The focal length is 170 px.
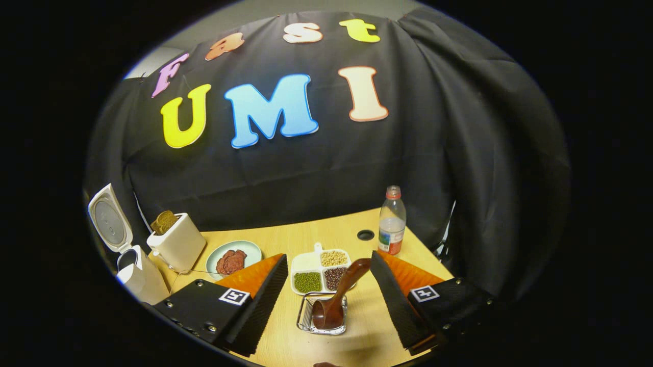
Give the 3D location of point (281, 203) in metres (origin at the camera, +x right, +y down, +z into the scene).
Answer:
(-0.185, 0.079, 0.639)

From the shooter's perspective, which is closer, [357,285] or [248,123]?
[357,285]

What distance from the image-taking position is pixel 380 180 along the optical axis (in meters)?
0.665

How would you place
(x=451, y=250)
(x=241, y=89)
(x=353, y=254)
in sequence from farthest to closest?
(x=451, y=250), (x=241, y=89), (x=353, y=254)

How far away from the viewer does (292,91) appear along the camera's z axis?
1.728 feet

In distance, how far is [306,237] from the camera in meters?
0.491

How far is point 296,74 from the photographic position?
50.7 cm

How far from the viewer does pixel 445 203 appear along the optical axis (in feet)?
2.013

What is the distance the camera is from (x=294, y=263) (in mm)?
380

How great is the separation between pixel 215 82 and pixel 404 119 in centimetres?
86.2

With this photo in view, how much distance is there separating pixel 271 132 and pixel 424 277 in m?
0.629

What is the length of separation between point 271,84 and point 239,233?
0.682 metres

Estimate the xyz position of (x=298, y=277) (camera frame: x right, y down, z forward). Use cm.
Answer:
(-6.9, 24.5, 32.9)

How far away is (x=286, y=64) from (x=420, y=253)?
88.2 centimetres

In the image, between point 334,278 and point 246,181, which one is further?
point 246,181

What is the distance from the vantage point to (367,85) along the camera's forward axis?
1.815 ft

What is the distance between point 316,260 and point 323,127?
0.510 m

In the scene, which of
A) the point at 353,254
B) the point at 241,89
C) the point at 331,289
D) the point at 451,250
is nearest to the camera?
the point at 331,289

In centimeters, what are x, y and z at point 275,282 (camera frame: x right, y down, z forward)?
(-4.0, 8.2, 9.9)

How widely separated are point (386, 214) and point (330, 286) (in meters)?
0.212

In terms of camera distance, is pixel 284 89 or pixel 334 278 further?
pixel 284 89

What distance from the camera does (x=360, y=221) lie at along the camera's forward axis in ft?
1.750

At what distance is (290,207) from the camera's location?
0.648 meters
